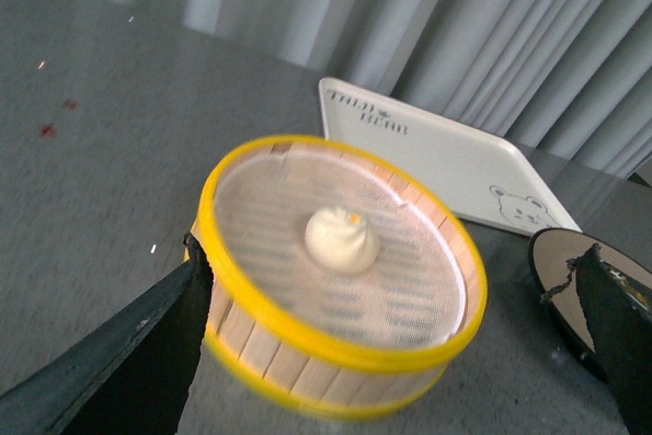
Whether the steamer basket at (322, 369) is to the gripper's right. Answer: no
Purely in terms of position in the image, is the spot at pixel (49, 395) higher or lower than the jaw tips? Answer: lower
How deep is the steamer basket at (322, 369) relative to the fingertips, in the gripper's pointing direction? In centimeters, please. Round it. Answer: 7 centimeters
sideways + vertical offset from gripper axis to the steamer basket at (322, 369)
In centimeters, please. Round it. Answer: left 2 centimeters, down 14 centimeters
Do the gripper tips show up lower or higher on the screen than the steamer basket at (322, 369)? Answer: higher
